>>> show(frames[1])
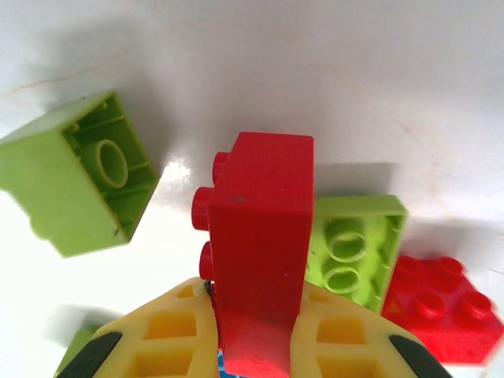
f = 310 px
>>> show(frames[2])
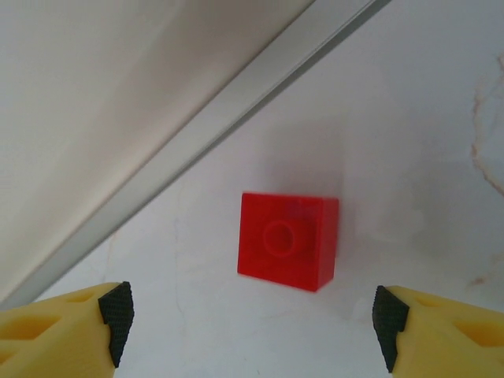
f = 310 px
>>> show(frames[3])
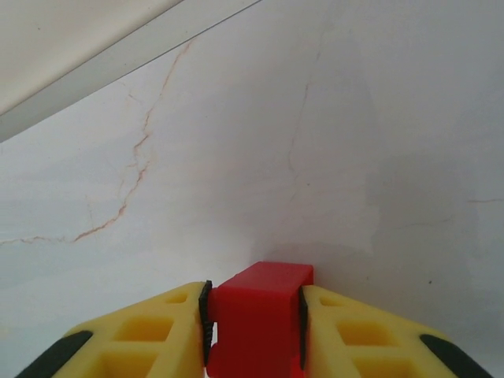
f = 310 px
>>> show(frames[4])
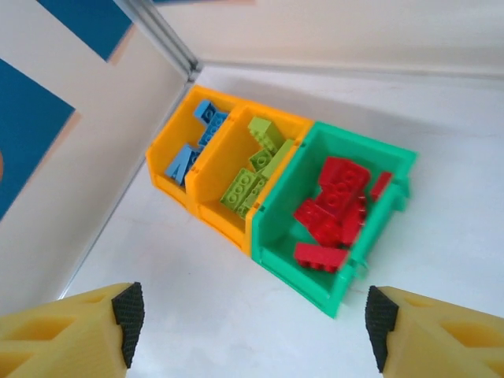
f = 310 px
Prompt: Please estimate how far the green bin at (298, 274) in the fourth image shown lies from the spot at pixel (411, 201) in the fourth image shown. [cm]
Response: The estimated distance from the spot at pixel (411, 201) in the fourth image shown to the green bin at (298, 274) in the fourth image shown is 15.7 centimeters.

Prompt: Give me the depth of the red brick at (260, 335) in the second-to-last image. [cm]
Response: The distance from the camera to the red brick at (260, 335) in the second-to-last image comes out to 7.9 centimeters.

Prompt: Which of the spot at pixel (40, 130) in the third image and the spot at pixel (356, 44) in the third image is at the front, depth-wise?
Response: Depth-wise, of the spot at pixel (40, 130) in the third image and the spot at pixel (356, 44) in the third image, the nearer is the spot at pixel (356, 44) in the third image.

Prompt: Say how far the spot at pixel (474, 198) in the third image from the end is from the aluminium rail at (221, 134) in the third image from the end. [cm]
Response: The Euclidean distance from the spot at pixel (474, 198) in the third image from the end to the aluminium rail at (221, 134) in the third image from the end measures 11.0 centimeters.

